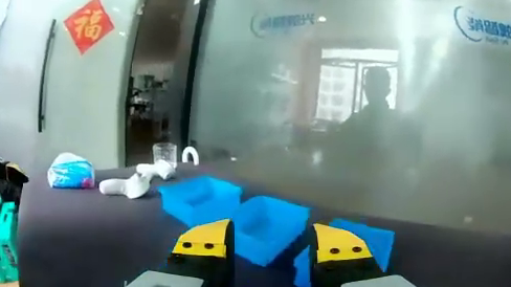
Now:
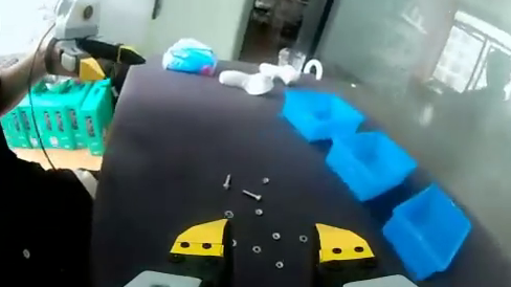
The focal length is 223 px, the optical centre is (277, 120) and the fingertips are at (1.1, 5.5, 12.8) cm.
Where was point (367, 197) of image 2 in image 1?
[268, 261]
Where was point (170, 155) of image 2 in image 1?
[72, 273]
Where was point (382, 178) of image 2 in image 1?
[279, 237]
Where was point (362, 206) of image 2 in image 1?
[267, 270]
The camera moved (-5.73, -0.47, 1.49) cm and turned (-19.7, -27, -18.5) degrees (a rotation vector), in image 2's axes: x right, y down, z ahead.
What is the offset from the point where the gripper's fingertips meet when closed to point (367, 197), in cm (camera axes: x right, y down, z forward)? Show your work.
Match in image 1: (268, 261)
Lens distortion: too large to triangulate
Depth ≈ 32.1 cm
Right of the camera ≈ 14.4 cm
Down from the camera ≈ 12.4 cm
Offset = (right, down, depth) − fingertips = (14.4, 12.4, 32.1) − (1.1, 5.5, 12.8) = (13.3, 6.9, 19.3) cm
Would closing now pinch that exact spot? no
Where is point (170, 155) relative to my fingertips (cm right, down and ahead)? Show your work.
Match in image 1: (72, 273)
Lens distortion: too large to triangulate
Depth ≈ 29.1 cm
Right of the camera ≈ -15.4 cm
Down from the camera ≈ 5.1 cm
Offset = (right, down, depth) − fingertips = (-15.4, 5.1, 29.1) − (1.1, 5.5, 12.8) = (-16.5, -0.4, 16.3) cm
Would closing now pinch that exact spot? no
